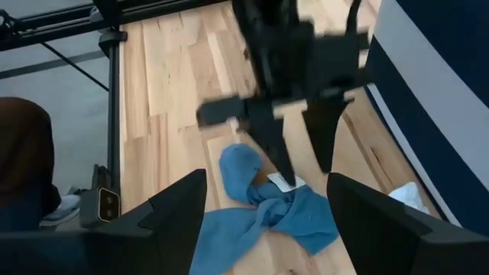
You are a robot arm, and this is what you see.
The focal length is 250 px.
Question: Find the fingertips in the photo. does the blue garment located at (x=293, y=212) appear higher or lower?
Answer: The blue garment located at (x=293, y=212) is lower in the photo.

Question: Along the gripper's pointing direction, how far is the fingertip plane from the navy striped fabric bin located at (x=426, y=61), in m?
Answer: Around 0.184 metres forward.

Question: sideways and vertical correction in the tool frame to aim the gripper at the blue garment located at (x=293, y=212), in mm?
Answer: Aligning the claw with the blue garment located at (x=293, y=212) in the gripper frame takes 46 millimetres to the right and 130 millimetres down.

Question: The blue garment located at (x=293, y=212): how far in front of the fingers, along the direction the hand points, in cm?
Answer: Around 15.0 centimetres forward.

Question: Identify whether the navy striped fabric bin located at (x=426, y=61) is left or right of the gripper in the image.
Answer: right

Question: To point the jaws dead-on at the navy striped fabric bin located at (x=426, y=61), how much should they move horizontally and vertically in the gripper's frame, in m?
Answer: You'd move 0.186 metres to the right and 0.041 metres up.

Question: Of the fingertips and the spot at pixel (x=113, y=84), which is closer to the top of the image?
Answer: The spot at pixel (x=113, y=84) is nearer the top of the image than the fingertips.

